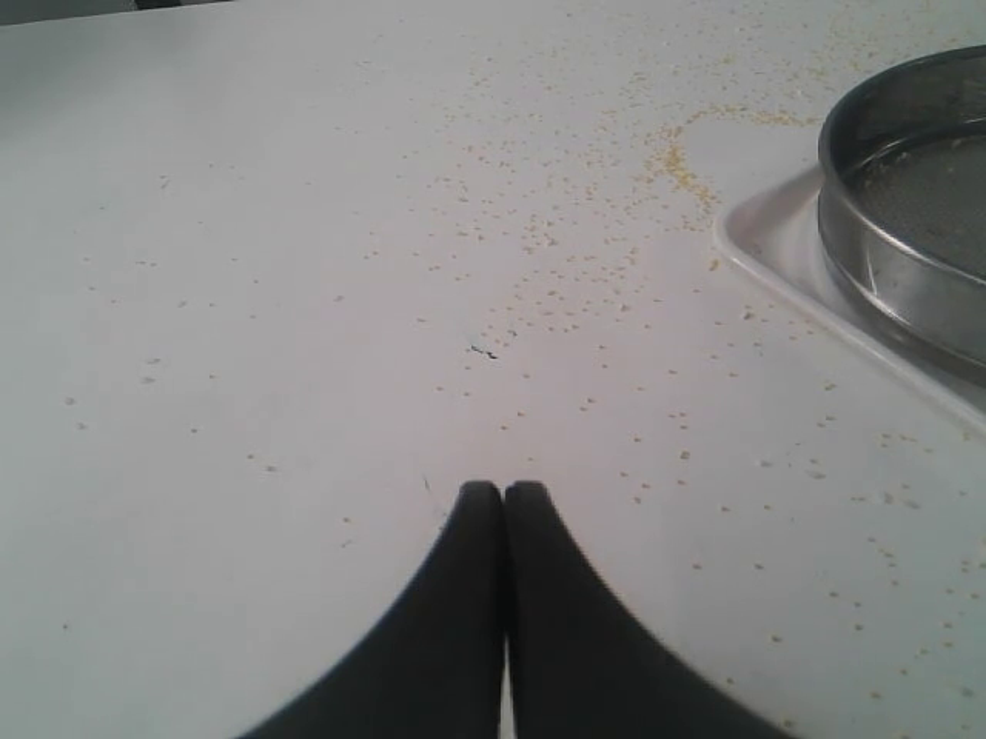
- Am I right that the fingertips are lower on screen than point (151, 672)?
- No.
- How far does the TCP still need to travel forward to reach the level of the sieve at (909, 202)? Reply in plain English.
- Only counting the approach direction, the sieve at (909, 202) is forward of the fingertip plane by 24.7 cm.
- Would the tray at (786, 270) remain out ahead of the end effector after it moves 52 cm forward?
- No
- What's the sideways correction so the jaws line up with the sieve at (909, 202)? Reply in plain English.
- The side-to-side move that centers the gripper on the sieve at (909, 202) is 18.9 cm right.
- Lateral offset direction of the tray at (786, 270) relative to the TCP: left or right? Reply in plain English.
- Aligning the TCP with the tray at (786, 270) requires a shift to the right.
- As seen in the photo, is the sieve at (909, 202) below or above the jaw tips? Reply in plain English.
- The sieve at (909, 202) appears above the jaw tips in the photo.
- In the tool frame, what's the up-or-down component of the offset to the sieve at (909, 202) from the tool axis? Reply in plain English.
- The gripper's vertical error to the sieve at (909, 202), expressed in its own frame, is 0.6 cm up.
